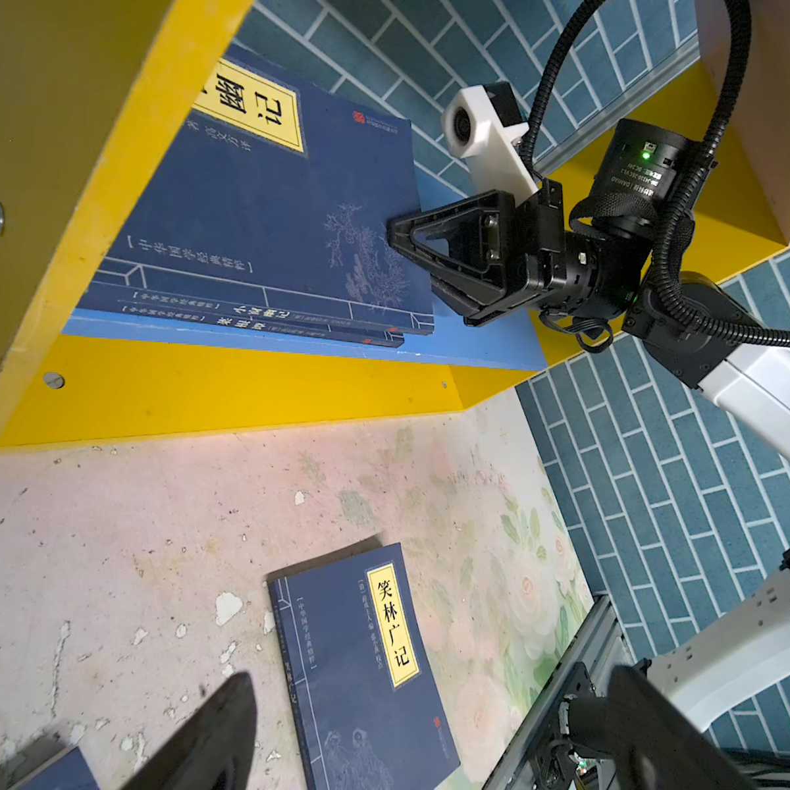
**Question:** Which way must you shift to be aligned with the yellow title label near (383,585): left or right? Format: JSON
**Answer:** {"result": "left"}

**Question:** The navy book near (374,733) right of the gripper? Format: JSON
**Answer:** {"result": false}

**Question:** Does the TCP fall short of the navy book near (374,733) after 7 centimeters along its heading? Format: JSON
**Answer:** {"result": true}

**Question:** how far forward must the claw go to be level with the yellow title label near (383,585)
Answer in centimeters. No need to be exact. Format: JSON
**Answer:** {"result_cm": 24}

